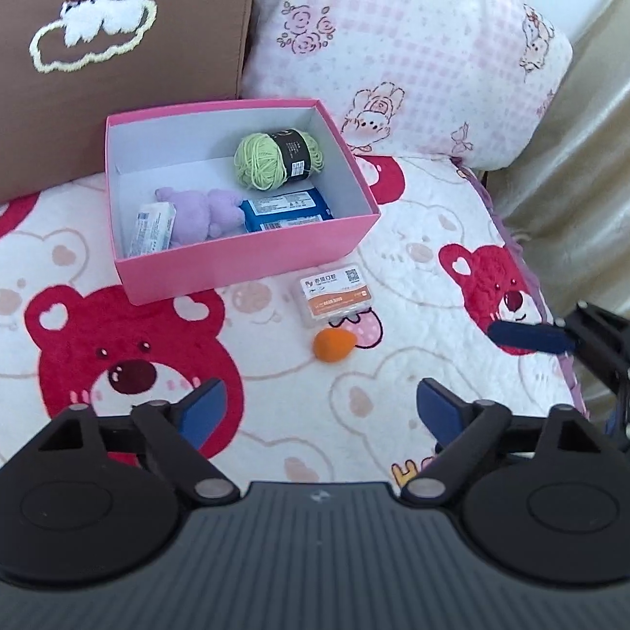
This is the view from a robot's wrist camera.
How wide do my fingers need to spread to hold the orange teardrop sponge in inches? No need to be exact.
2 inches
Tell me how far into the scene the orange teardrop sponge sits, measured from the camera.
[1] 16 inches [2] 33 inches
[1]
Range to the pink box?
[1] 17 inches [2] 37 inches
[1]
